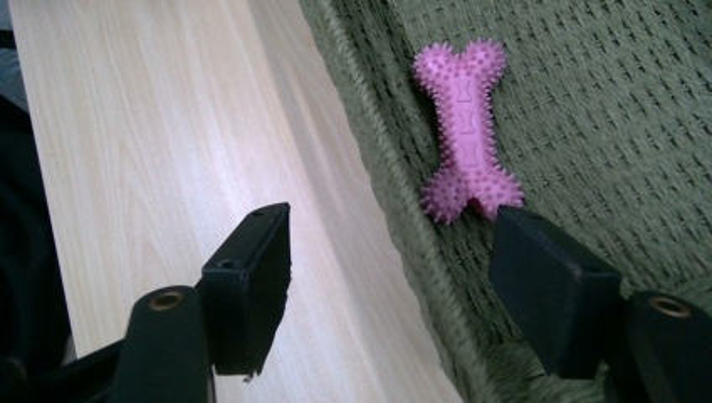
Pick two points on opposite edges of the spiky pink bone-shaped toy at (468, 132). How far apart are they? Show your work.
True size ~ 9.6 cm
Edge pixels: (463, 52), (473, 203)
Size in pixels = sqrt((473 - 463)**2 + (203 - 52)**2) = 151 px
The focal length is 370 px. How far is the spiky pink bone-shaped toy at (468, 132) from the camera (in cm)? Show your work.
Depth = focal length * true size / size in pixels = 370 * 9.6 / 151 = 23.5 cm
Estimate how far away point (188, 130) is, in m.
0.281
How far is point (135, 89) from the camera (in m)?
0.295
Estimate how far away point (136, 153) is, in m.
0.282
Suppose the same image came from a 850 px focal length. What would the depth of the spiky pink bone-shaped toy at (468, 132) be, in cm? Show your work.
Depth = focal length * true size / size in pixels = 850 * 9.6 / 151 = 54.0 cm
